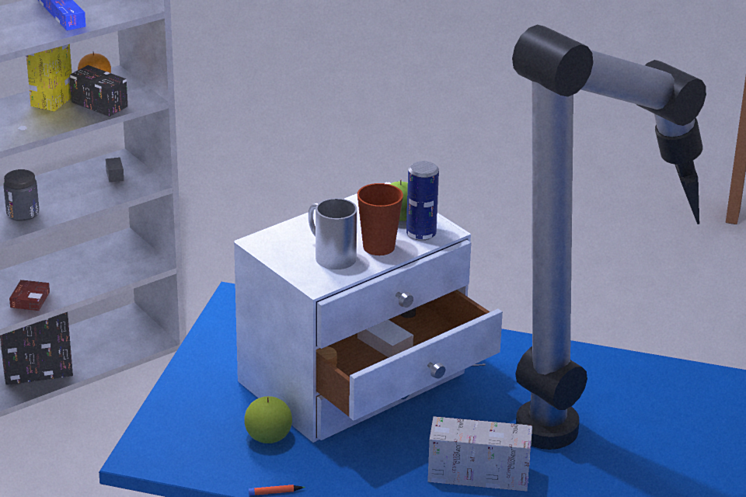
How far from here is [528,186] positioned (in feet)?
18.25

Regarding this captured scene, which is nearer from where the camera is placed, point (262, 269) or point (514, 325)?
point (262, 269)

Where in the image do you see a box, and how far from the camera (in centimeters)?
(479, 453), 308.9 centimeters

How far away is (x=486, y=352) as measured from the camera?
3.25 meters

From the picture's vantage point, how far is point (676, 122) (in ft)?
10.12

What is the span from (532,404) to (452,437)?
196 millimetres

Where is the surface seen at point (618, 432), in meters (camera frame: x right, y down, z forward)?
(0.433, 0.325, 3.260)

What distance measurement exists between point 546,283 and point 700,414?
0.47 metres

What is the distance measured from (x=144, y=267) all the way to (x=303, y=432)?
1.53 m

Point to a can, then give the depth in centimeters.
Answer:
[422, 200], 318.3 centimeters

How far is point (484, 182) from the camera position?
5.58 meters

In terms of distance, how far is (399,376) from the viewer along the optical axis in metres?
3.13

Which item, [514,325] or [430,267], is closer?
[430,267]

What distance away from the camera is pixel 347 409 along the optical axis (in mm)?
3112

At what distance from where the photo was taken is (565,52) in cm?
277.8

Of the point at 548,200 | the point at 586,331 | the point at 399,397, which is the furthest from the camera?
the point at 586,331

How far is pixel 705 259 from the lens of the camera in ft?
17.16

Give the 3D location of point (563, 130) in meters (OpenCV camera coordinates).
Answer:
(0.296, -0.184, 2.874)

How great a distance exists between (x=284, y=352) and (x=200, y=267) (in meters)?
1.98
